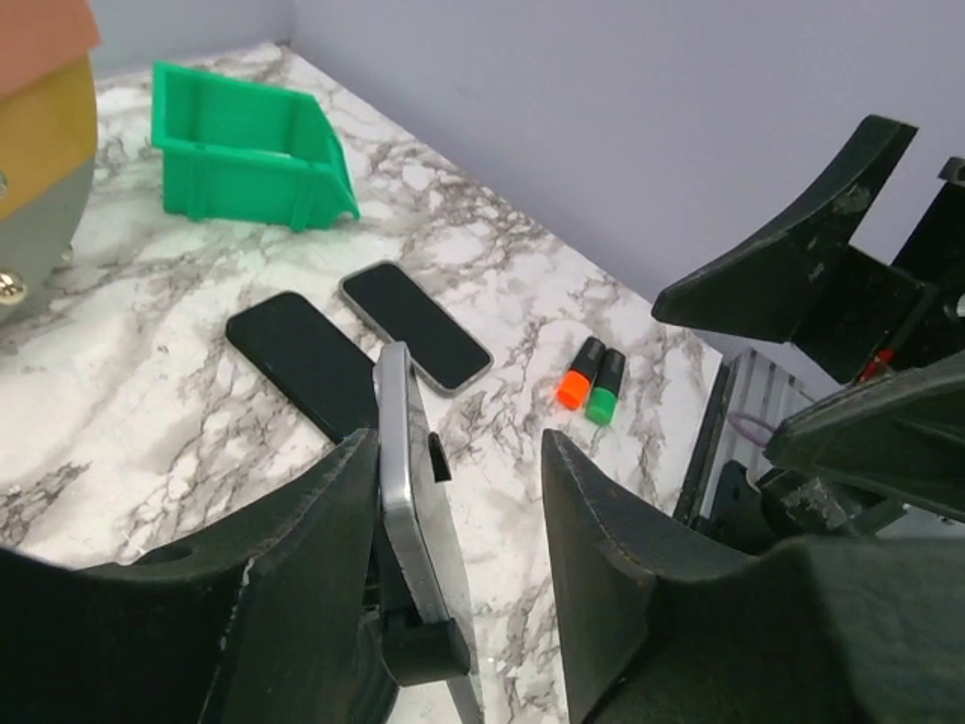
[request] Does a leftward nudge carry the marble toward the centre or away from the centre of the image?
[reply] Away from the centre.
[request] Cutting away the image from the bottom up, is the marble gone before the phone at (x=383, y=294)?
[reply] Yes.
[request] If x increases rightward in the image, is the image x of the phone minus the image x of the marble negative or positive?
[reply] Positive.
